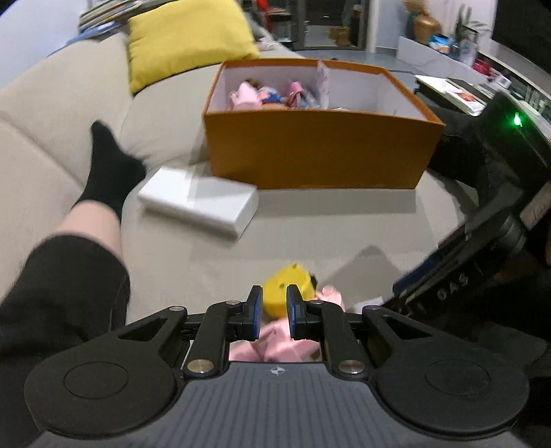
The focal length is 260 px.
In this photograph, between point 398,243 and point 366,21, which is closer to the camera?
point 398,243

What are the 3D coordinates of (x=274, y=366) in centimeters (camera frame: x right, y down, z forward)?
(-0.1, 3.6, 6.0)

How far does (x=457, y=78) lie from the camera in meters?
1.57

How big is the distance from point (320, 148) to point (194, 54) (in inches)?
25.82

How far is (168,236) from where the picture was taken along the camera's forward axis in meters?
0.30

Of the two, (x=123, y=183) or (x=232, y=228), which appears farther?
(x=123, y=183)

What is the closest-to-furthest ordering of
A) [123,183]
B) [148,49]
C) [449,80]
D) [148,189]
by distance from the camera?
[148,189] → [123,183] → [148,49] → [449,80]

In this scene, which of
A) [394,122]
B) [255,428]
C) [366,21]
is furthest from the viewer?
[366,21]

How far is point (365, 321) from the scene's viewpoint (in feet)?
0.29

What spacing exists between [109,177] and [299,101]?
0.32m

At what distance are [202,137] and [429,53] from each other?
101.43 inches

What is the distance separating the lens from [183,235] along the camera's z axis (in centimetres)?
30.1

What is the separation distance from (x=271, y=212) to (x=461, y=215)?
0.28m

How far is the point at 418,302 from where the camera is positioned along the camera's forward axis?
139 mm

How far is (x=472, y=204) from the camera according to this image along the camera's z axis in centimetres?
32.3

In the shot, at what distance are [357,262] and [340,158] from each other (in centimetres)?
12.5

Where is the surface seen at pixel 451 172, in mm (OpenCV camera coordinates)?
(288, -94, 350)

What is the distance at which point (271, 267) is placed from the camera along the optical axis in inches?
10.71

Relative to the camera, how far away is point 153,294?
254 mm

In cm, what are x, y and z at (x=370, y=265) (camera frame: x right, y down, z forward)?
(10.2, 4.0, 27.1)

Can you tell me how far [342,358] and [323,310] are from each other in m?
0.03

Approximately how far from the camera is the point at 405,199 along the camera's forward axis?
1.082ft

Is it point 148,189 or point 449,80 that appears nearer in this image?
point 148,189
